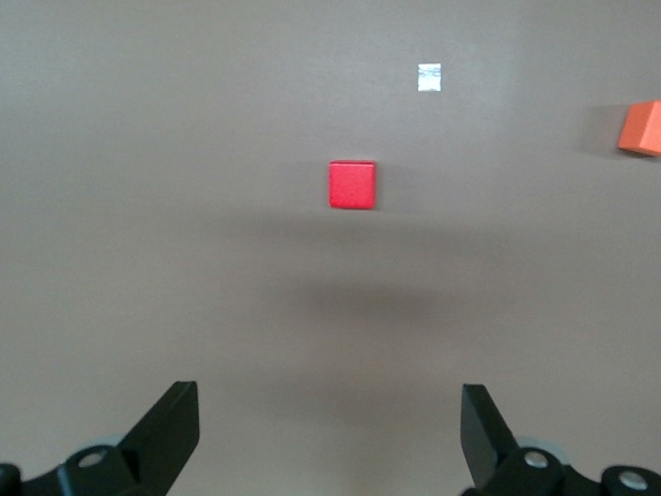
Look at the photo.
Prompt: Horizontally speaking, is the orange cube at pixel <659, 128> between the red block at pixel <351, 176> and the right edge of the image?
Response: yes

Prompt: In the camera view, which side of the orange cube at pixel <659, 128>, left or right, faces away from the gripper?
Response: right

